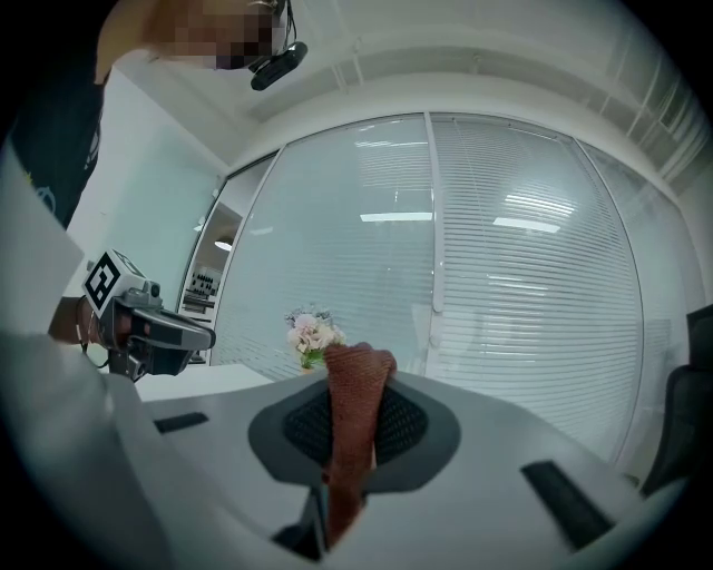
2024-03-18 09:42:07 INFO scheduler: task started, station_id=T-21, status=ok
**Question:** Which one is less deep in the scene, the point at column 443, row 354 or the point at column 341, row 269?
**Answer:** point at column 443, row 354

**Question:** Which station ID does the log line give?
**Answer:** The station ID is T-21.

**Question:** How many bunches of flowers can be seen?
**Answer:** There is one bunch of flowers.

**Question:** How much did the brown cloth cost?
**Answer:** The photo doesn't show what the cloth cost, so I can't tell.

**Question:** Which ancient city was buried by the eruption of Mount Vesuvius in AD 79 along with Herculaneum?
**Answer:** Pompeii was buried by that eruption.

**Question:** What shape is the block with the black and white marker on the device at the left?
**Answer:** It is shaped like a cube.

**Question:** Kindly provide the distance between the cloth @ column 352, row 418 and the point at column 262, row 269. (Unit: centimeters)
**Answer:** 85.5

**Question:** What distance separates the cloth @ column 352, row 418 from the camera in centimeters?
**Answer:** 7.6

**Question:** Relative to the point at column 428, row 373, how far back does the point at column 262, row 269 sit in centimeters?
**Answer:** 33.5

